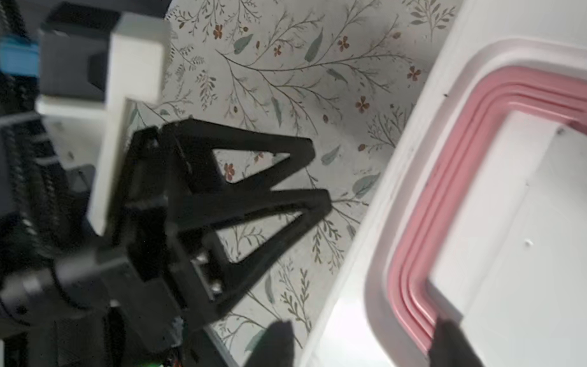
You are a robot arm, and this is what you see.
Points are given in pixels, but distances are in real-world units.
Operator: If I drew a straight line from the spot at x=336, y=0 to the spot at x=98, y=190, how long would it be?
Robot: 283 mm
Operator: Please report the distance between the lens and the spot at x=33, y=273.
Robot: 237 mm
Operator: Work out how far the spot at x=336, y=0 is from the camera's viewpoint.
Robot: 400 mm
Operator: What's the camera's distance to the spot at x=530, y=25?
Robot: 161 mm
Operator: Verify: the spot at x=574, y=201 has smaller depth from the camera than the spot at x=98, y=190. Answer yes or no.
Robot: Yes
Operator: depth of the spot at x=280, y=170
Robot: 279 mm
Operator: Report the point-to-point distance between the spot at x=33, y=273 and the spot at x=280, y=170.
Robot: 129 mm
